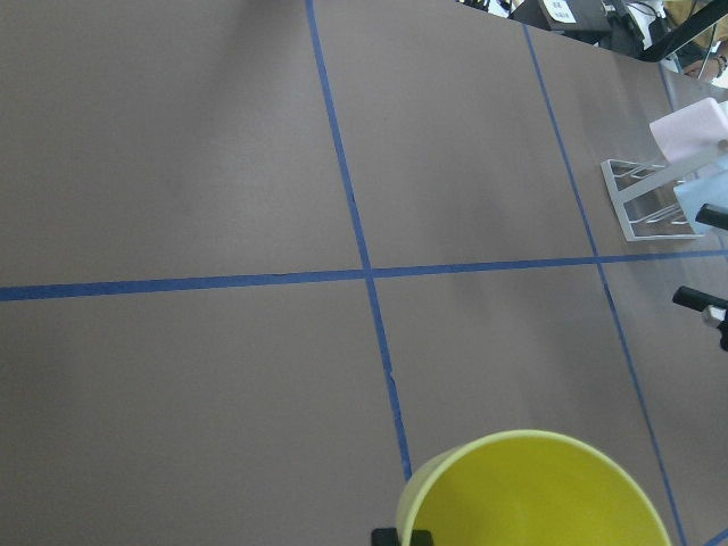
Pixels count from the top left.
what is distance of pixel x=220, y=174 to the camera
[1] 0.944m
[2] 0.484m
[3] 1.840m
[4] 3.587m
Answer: [2]
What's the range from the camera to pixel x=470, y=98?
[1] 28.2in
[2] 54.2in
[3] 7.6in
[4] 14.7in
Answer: [1]
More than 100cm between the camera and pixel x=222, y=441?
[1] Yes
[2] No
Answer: [2]
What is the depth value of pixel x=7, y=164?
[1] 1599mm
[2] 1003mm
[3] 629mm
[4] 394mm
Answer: [4]
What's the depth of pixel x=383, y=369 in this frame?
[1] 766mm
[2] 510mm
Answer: [2]
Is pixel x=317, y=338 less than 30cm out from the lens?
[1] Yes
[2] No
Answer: [2]
